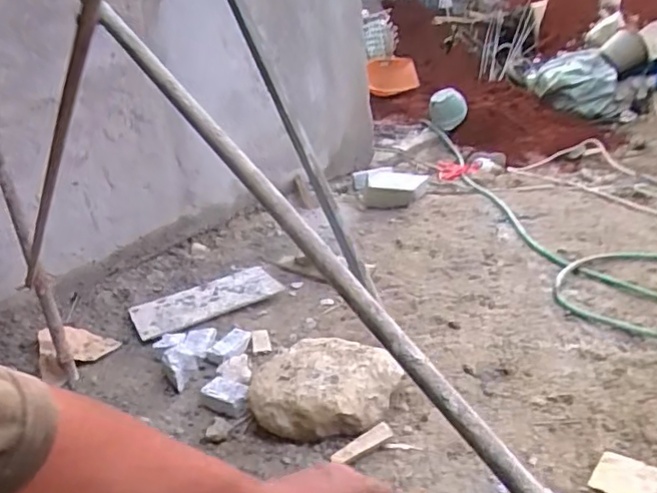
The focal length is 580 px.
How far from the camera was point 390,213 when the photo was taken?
7.620 feet

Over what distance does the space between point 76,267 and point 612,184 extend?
2.11 m

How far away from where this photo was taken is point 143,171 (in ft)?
7.15

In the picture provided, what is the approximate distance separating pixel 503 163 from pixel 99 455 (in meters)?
2.59

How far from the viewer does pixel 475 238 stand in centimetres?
206.4

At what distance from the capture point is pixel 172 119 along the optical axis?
6.774 ft

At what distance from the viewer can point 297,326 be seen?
1741mm

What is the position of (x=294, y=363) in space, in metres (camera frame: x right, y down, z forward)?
(-0.082, 0.280, 1.392)

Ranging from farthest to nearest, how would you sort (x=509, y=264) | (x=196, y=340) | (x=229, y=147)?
(x=509, y=264) → (x=196, y=340) → (x=229, y=147)

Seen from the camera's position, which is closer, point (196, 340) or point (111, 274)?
point (196, 340)

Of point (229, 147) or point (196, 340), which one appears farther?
point (196, 340)

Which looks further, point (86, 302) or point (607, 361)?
point (86, 302)

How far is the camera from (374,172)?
101.76 inches

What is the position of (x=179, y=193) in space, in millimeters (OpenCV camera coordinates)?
(-588, -208, 2257)

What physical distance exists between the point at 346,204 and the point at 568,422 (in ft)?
4.75

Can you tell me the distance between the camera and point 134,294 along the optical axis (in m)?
2.07

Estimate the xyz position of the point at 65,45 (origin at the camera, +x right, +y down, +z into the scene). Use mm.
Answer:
(-883, -675, 1896)

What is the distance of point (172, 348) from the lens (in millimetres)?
1616

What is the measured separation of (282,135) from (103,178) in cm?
77.9

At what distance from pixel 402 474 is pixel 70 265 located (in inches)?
58.23

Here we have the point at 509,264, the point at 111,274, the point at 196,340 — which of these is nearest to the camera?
the point at 196,340

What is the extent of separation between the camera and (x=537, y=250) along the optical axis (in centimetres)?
192.7

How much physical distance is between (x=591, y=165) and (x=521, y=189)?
33.2 cm
